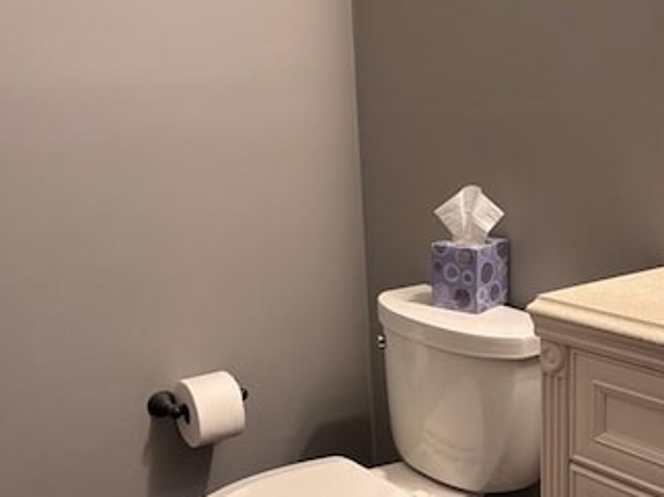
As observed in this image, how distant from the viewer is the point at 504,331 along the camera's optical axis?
1703 millimetres

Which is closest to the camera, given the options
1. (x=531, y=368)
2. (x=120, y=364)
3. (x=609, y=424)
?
(x=609, y=424)

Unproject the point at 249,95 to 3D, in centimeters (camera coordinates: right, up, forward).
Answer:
(-17, 32, 210)

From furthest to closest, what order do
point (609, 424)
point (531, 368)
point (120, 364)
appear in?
1. point (120, 364)
2. point (531, 368)
3. point (609, 424)

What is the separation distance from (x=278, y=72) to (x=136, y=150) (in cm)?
37

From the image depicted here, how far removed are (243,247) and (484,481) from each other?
73cm

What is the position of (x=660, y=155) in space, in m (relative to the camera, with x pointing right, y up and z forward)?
(0.55, 0.16, 1.61)

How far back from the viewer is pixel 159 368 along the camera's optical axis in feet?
6.71

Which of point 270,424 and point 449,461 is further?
point 270,424

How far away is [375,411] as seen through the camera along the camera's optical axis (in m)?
2.37

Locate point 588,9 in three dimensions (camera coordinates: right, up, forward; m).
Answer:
(0.45, 0.41, 1.71)

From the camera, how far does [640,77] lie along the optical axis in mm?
1633

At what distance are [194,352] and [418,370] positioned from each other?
518 mm

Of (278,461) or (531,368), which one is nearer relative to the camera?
(531,368)

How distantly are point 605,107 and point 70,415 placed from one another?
1.17 m

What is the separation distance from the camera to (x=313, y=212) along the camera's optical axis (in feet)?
7.30

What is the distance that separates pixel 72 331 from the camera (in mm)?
1934

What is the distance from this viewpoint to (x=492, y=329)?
5.65 feet

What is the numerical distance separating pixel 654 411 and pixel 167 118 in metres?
1.16

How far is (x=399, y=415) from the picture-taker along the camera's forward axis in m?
1.91

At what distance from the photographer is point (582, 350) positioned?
4.36 ft

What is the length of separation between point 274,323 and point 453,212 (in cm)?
52

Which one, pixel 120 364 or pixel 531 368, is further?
pixel 120 364
